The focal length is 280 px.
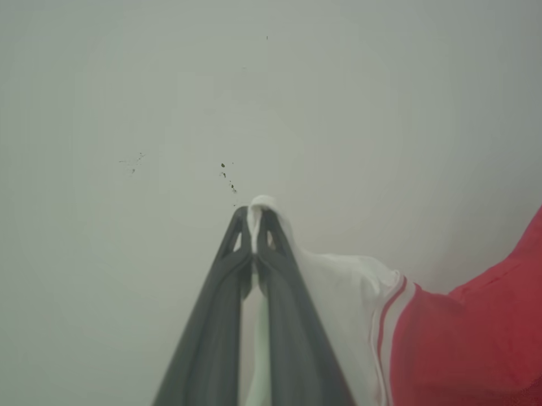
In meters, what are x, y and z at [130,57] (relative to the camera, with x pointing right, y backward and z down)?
(-0.200, -0.382, -0.209)

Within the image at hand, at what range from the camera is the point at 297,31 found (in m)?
0.413

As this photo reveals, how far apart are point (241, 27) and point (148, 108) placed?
0.184 meters

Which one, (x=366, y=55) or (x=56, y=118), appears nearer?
(x=56, y=118)

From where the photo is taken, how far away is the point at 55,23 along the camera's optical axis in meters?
0.362

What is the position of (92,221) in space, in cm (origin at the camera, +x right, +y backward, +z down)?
(-24.9, -38.2, 2.6)

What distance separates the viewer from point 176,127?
0.397 m

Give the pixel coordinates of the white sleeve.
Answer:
[341,282]

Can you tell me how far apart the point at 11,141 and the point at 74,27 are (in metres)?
0.182

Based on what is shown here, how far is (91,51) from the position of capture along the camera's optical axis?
0.374m

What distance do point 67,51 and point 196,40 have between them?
18.1 centimetres

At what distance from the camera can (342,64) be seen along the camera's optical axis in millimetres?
422

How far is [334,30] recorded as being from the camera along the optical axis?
0.417 m

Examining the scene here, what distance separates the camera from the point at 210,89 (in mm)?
400

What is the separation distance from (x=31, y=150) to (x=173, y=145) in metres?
0.193

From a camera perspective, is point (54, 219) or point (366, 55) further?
point (366, 55)

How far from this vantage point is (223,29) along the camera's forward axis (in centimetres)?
39.9
